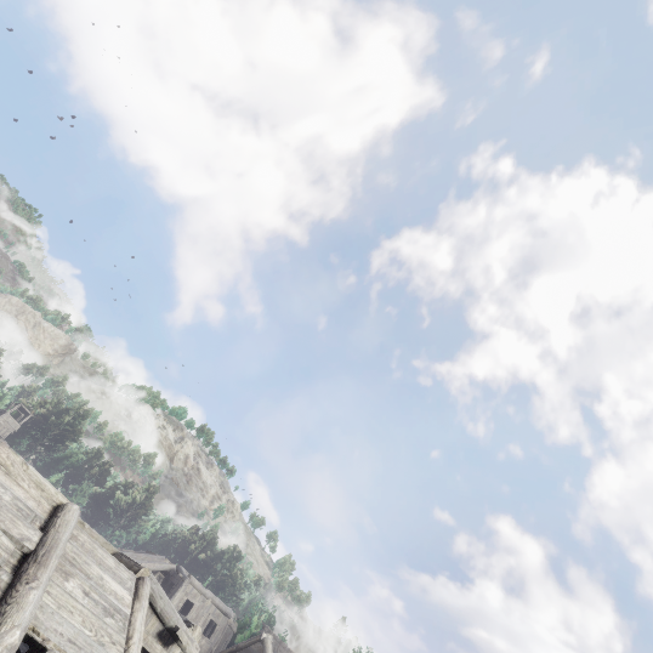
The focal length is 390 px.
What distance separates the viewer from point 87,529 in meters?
10.4

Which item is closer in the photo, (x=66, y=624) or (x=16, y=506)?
(x=66, y=624)

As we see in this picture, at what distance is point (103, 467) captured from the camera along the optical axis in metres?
72.8

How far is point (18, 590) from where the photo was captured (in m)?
5.70

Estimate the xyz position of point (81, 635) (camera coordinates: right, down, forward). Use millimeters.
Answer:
(-4223, 5328, 6353)

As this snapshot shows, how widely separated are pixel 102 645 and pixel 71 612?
2.70 feet

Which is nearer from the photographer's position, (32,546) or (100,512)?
(32,546)

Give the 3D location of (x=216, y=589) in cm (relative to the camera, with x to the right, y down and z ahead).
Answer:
(-2113, 5025, 7132)

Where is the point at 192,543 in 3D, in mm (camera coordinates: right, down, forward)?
(-27458, 44212, 76332)

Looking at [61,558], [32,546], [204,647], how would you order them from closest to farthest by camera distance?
1. [32,546]
2. [61,558]
3. [204,647]

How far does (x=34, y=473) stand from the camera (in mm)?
8125

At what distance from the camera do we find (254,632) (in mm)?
29815

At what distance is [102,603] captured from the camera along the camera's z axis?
7.32m

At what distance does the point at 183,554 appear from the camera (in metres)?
74.7

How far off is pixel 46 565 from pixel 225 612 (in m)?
25.4

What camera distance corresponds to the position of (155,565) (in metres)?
26.0

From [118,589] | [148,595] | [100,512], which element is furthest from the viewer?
[100,512]

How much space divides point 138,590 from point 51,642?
9.23ft

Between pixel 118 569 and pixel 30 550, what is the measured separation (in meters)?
2.42

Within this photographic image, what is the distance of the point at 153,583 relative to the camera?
359 inches

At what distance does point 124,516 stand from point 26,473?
66.0 meters

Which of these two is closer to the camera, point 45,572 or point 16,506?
point 45,572

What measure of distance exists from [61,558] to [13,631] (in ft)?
7.83
